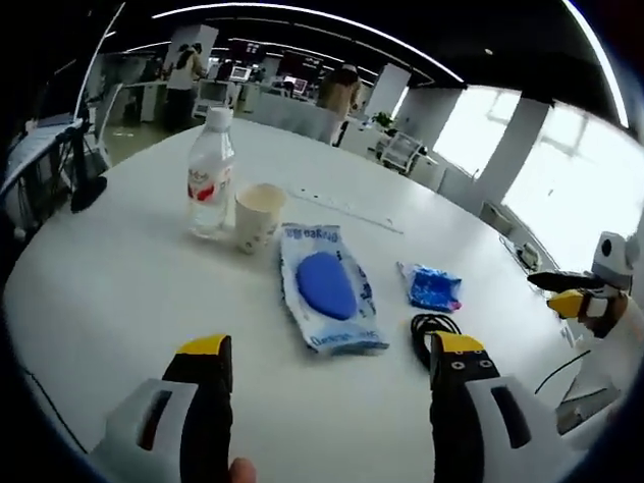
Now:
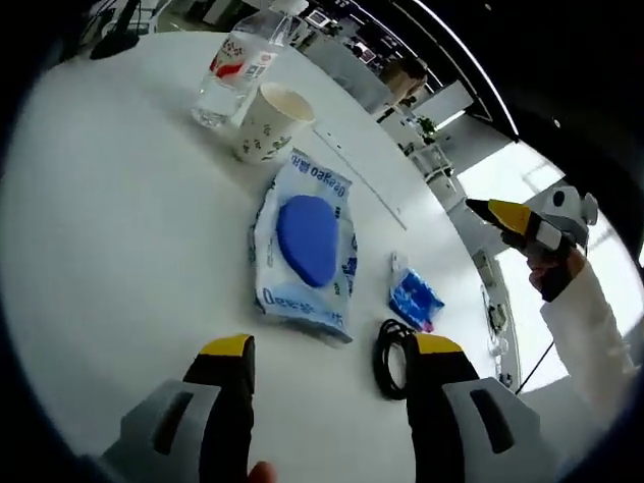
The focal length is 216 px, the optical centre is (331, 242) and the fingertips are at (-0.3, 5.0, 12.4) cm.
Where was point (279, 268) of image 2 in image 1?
[315, 318]
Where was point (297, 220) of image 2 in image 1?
[311, 278]
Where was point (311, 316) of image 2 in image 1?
[351, 341]
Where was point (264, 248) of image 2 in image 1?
[298, 310]
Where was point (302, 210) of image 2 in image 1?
[311, 268]
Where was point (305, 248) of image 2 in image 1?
[327, 295]
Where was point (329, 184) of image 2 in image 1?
[322, 237]
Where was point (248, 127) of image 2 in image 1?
[242, 229]
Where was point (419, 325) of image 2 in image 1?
[446, 307]
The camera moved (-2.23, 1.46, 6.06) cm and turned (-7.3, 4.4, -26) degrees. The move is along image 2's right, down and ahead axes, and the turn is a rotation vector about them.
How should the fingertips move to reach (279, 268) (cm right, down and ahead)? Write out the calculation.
Match in image 1: (315, 318)
Lens distortion: small
Corrected for the turn = (315, 318) rotated by (7.3, -4.4, 26) degrees = (274, 272)
Shift in x = 274 - 279 = -5 px, too small to triangulate
Depth by eye ~ 17.9 cm
Right of the camera = (x - centre x) * depth / focal length = (279 - 331) * 17.9 / 216 = -4.3 cm
Down from the camera = (y - centre y) * depth / focal length = (268 - 242) * 17.9 / 216 = 2.2 cm
Offset = (right, down, depth) - fingertips = (-4.3, 2.2, 17.9) - (-0.3, 5.0, 12.4) = (-4.0, -2.8, 5.5) cm
Would the fingertips close on that exact spot? no
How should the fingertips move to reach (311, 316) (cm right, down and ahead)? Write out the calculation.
Match in image 1: (351, 341)
Lens distortion: too large to triangulate
Depth by eye ~ 16.3 cm
Right of the camera ~ -1.6 cm
Down from the camera ~ 5.9 cm
Offset = (right, down, depth) - fingertips = (-1.6, 5.9, 16.3) - (-0.3, 5.0, 12.4) = (-1.3, 0.9, 3.9) cm
Would the fingertips close on that exact spot? no
